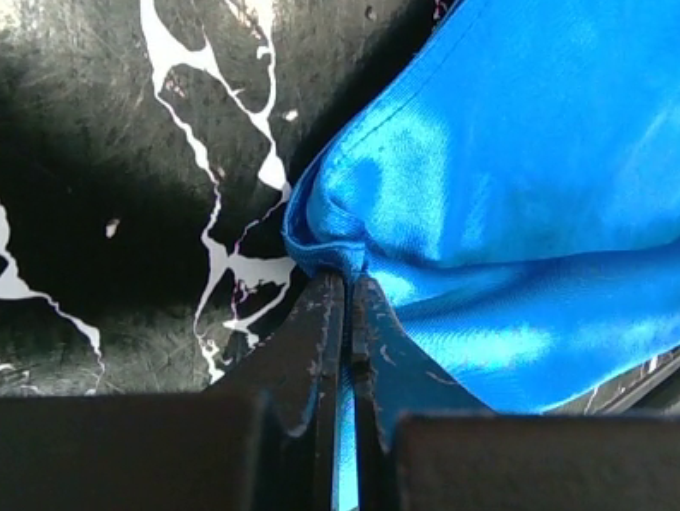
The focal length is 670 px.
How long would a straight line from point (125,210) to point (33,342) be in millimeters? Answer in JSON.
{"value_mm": 27}
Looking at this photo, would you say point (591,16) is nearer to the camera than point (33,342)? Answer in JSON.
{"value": false}
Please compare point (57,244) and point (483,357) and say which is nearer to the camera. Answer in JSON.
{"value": "point (57,244)"}
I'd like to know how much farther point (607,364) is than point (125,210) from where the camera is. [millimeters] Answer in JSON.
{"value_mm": 93}
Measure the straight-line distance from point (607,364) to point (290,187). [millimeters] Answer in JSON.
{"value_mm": 127}
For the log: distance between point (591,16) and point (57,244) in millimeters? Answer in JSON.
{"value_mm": 143}
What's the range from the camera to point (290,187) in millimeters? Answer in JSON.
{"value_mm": 136}
